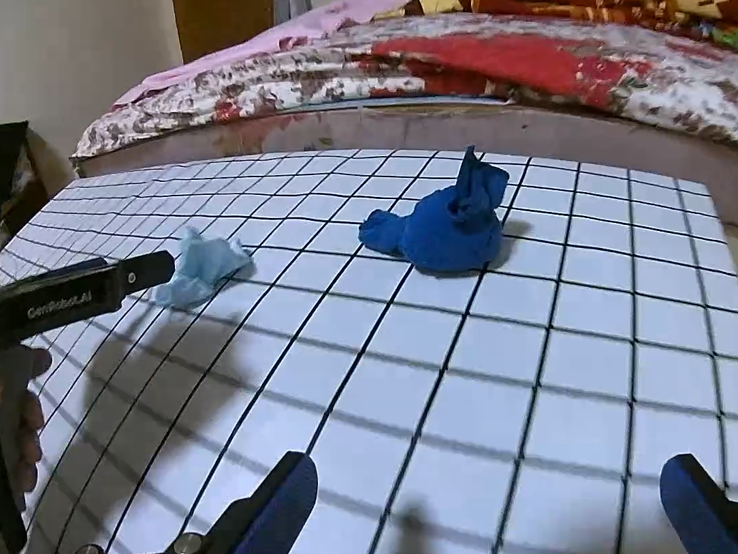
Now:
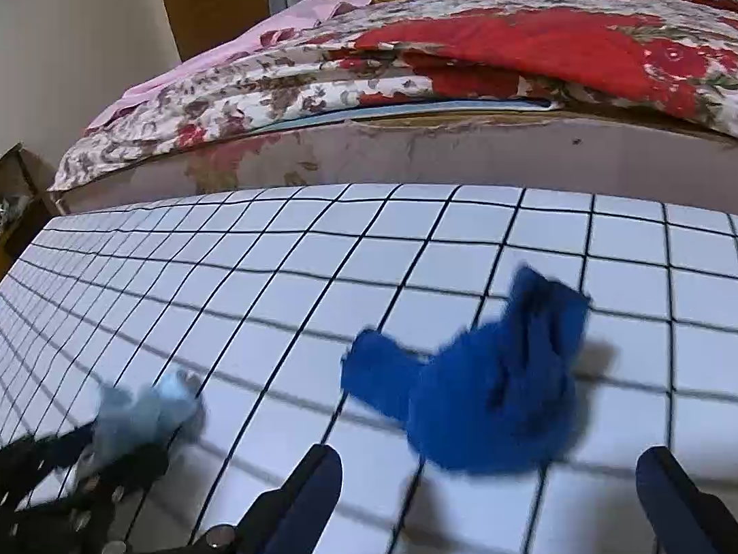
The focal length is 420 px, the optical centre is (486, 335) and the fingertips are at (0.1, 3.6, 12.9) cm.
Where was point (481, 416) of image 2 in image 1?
[446, 221]
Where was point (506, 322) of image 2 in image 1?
[460, 178]
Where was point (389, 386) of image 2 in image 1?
[389, 233]
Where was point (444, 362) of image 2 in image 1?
[427, 203]
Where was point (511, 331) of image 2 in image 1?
[463, 179]
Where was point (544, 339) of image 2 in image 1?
[480, 184]
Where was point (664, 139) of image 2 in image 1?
[588, 123]
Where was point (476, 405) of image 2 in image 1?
[444, 217]
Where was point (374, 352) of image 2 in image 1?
[381, 218]
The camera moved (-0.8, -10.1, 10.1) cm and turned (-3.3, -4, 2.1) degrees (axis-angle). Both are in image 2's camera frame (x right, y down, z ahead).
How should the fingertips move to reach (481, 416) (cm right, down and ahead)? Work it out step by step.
In image 1: (446, 221)
Lens distortion: small
Without the rotation = (446, 221) rotated by (3.3, 4, -2.1) degrees = (470, 196)
Shift in y = 196 - 416 = -220 px
Pixels from centre = 196 - 335 = -139 px
Depth = (focal length · move down - pixels from centre · move ahead) / shift = (420 · (-10.1) - (-139) · 10.1) / (-220) = (-4242 - (-1403.9)) / (-220) = -2838.1 / (-220) = 12.9 cm
Right of the camera = (x - centre x) · depth / focal length = (481 - 486) · 12.9 / 420 = -0.2 cm
Down from the camera = (y - centre y) · depth / focal length = (416 - 335) · 12.9 / 420 = 2.5 cm
Offset = (right, down, depth) - fingertips = (-0.2, 2.5, 12.9) - (0.1, 3.6, 12.9) = (-0.3, -1.1, 0.0) cm
Would closing now pinch that exact spot? maybe
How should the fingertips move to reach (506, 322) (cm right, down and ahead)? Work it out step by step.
In image 1: (460, 178)
Lens distortion: too large to triangulate
Estimated depth ≈ 12.3 cm
Right of the camera = (x - centre x) · depth / focal length = (506 - 486) · 12.3 / 420 = 0.6 cm
Down from the camera = (y - centre y) · depth / focal length = (322 - 335) · 12.3 / 420 = -0.4 cm
Offset = (right, down, depth) - fingertips = (0.6, -0.4, 12.3) - (0.1, 3.6, 12.9) = (0.5, -4.0, -0.6) cm
Would closing now pinch that exact spot? no
